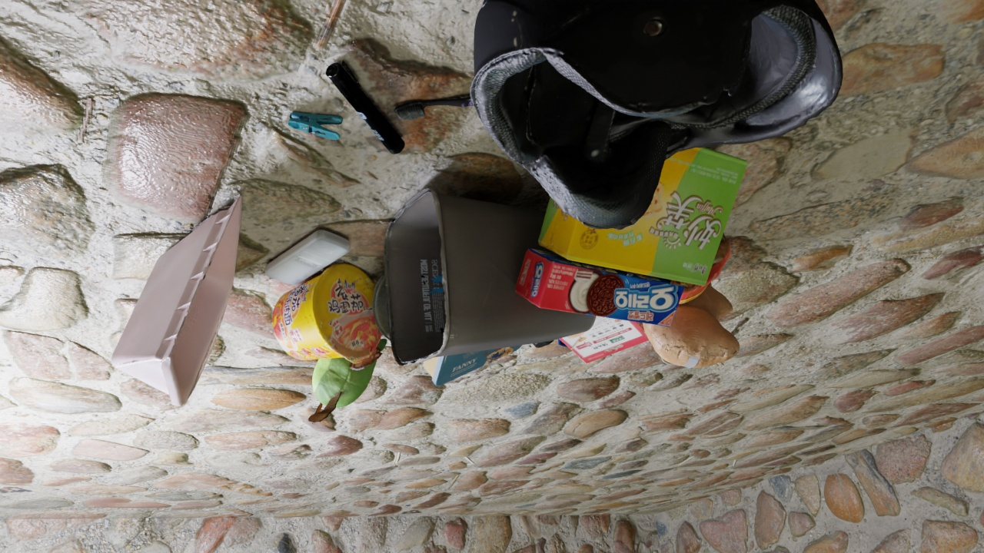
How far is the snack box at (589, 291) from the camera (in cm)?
83.0
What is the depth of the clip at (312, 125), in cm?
73.7
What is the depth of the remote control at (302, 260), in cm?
97.2
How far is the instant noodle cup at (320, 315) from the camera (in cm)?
102.4
